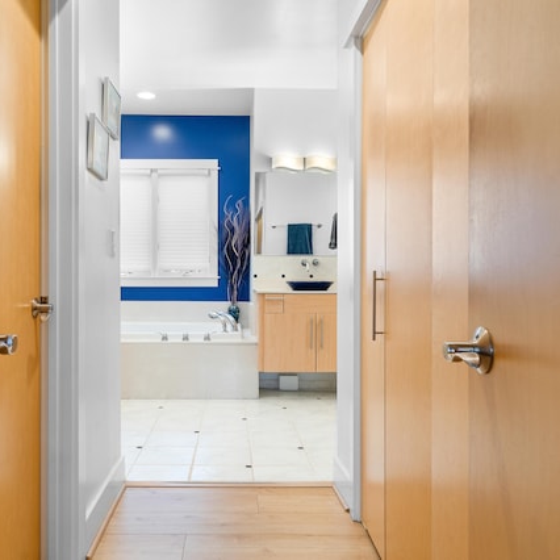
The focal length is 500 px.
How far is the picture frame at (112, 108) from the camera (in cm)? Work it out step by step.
Edge pixels: (111, 80), (111, 137)
Real size ≈ 25.9 cm
Size in pixels = 137 − 80 = 57 px
Depth = focal length × real size ÷ size in pixels = 500 × 25.9 ÷ 57 = 227.2 cm
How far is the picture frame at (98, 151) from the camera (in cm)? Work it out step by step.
Edge pixels: (98, 117), (97, 178)
Real size ≈ 24.4 cm
Size in pixels = √((98 − 97)² + (178 − 117)²) = 61 px
Depth = focal length × real size ÷ size in pixels = 500 × 24.4 ÷ 61 = 200.0 cm
